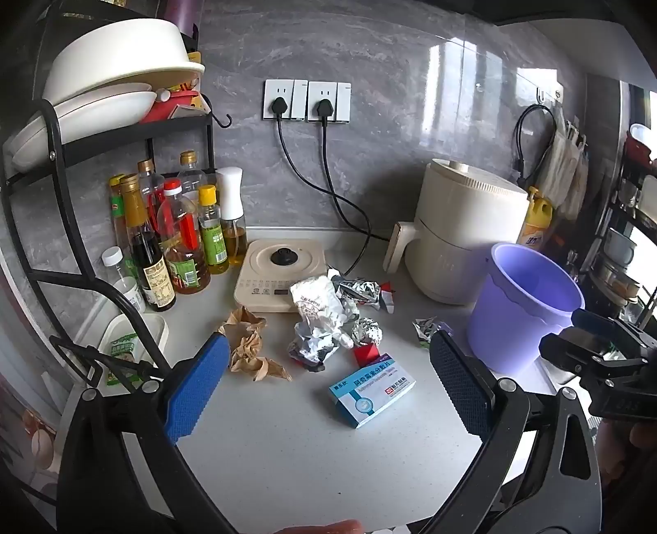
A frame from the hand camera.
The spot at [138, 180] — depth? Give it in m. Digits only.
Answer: 0.289
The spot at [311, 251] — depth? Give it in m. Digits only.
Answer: 0.553
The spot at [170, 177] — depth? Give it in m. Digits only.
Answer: 0.459
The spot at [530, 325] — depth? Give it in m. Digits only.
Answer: 0.250
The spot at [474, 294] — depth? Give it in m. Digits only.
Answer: 0.443
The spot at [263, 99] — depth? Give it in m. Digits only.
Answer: 0.421
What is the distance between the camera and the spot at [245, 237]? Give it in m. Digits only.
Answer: 0.539
